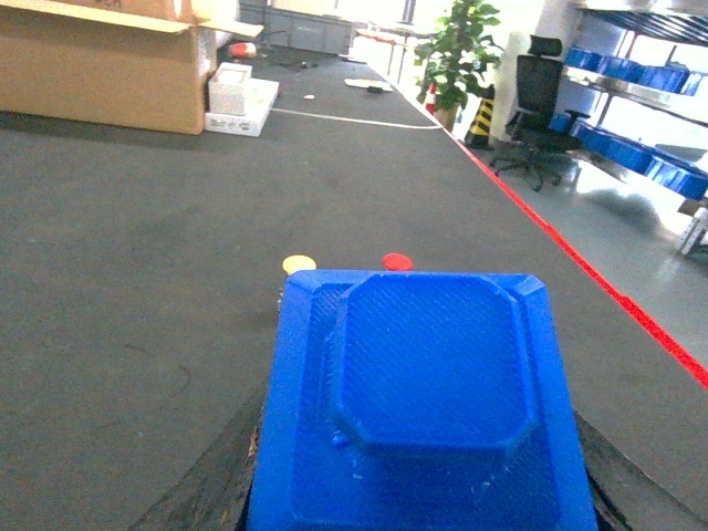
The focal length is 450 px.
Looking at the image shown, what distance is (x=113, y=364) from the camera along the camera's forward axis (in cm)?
46.6

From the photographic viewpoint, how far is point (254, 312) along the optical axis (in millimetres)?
574

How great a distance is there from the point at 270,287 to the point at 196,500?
57.3cm

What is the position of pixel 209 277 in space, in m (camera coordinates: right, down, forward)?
(-0.215, 0.001, 0.625)

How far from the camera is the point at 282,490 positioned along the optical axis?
0.061 m

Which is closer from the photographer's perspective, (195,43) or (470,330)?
(470,330)

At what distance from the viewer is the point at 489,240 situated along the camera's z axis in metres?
0.879

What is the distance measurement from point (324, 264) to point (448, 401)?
25.22 inches

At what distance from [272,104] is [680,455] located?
143.3 cm

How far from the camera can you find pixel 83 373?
17.71 inches

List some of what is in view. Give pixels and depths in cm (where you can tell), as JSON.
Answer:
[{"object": "cardboard box", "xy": [101, 66]}, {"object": "dark belt", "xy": [134, 278], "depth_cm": 59.7}]

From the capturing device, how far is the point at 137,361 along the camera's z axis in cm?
47.4

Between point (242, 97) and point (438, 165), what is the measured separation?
1.779 ft

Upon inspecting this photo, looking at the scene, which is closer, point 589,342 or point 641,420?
point 641,420

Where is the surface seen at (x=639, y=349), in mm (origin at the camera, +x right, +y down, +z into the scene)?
(402, 105, 644)

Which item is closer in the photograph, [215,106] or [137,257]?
[137,257]

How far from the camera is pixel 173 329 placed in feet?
1.721

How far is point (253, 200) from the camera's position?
0.866 m
